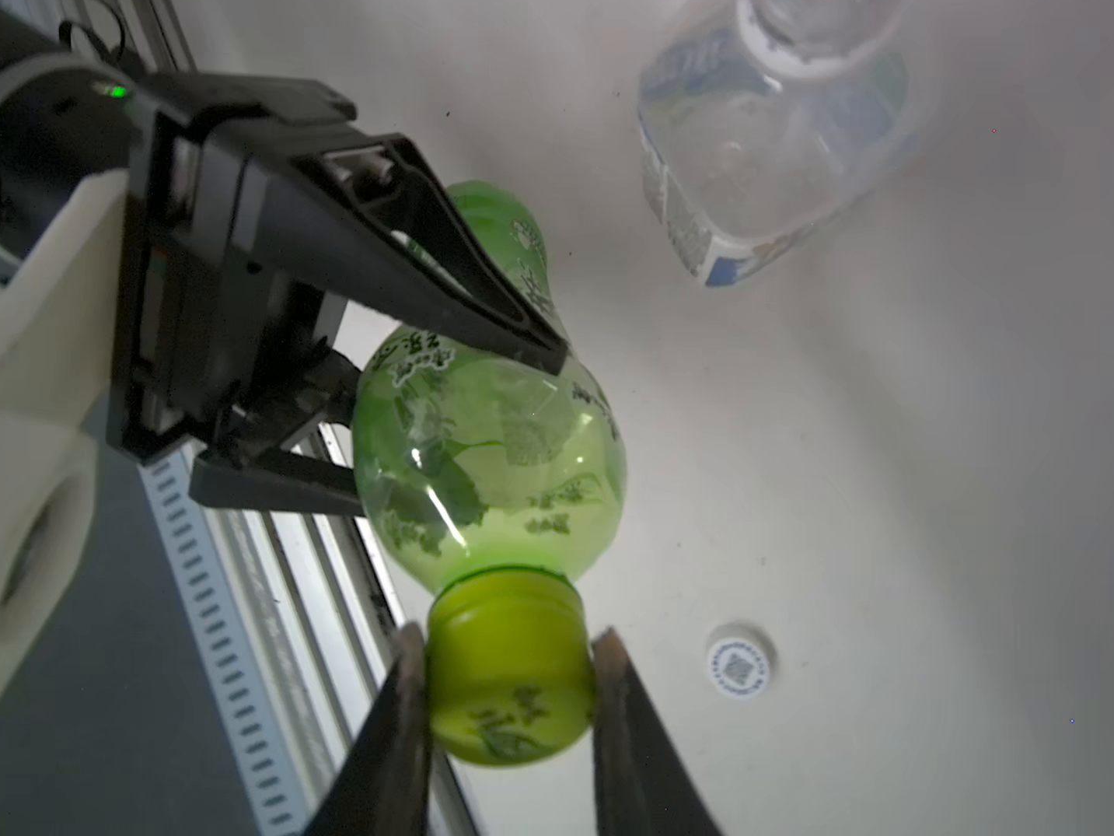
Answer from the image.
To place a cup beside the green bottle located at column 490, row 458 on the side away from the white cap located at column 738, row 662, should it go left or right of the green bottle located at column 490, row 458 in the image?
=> left
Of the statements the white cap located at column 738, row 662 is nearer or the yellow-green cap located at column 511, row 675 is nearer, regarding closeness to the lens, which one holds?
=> the yellow-green cap is nearer
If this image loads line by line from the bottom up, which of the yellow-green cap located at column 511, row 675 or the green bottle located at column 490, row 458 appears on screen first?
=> the yellow-green cap
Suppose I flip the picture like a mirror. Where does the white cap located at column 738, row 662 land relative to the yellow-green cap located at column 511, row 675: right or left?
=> left
